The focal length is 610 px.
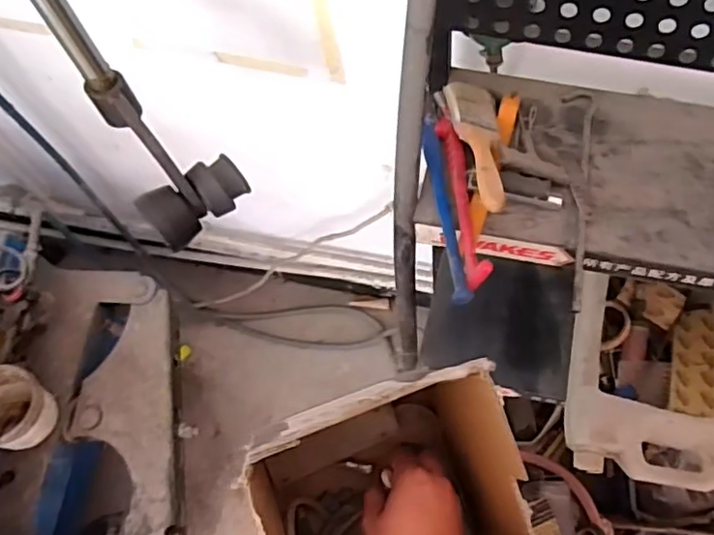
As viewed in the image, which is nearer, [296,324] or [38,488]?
[38,488]

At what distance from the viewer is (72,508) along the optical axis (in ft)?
3.973

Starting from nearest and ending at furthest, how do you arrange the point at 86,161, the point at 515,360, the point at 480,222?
the point at 480,222 → the point at 515,360 → the point at 86,161

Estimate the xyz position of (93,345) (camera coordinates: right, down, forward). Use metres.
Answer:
(-0.462, 0.143, 1.193)

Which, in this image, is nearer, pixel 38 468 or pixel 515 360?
pixel 515 360

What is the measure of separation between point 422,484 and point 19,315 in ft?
2.768

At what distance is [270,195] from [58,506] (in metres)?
0.671

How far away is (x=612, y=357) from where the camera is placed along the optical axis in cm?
85.2

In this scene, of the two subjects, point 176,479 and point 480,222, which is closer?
point 480,222

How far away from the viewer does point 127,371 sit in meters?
1.161

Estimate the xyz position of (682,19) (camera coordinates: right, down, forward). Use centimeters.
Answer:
(30.4, -23.1, 52.7)

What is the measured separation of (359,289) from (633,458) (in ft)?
2.790

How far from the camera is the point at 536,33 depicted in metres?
0.595

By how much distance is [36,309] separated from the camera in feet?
3.671

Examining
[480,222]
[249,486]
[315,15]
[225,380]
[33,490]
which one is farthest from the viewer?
[225,380]

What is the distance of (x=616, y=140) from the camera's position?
635mm

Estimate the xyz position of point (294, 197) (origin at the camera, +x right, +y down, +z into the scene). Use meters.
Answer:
(-0.119, -0.146, 1.323)

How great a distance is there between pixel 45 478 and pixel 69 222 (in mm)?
587

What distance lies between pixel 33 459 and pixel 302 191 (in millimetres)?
666

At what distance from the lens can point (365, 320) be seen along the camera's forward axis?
147.4cm

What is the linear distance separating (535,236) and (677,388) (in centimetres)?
39.4

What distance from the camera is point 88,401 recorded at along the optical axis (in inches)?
45.15

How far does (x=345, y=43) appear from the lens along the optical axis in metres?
0.818
